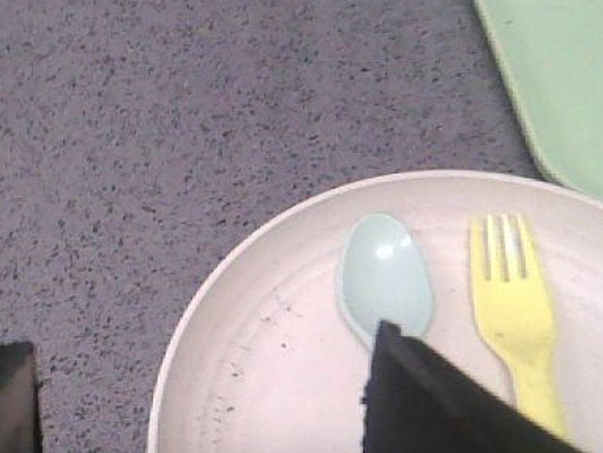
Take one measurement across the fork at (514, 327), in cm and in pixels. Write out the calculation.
True size ~ 2.5 cm
Edge pixels: (481, 333), (554, 321)
Apparent size = sqrt((554 - 481)**2 + (333 - 321)**2) = 74 px
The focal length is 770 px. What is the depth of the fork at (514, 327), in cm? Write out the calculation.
Distance from the camera = focal length * true size / apparent size = 770 * 2.5 / 74 = 26.0 cm
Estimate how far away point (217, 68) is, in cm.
37.0
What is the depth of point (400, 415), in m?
0.106
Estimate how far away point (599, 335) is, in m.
0.272
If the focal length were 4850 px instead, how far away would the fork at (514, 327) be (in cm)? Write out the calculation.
Distance from the camera = focal length * true size / apparent size = 4850 * 2.5 / 74 = 163.9 cm
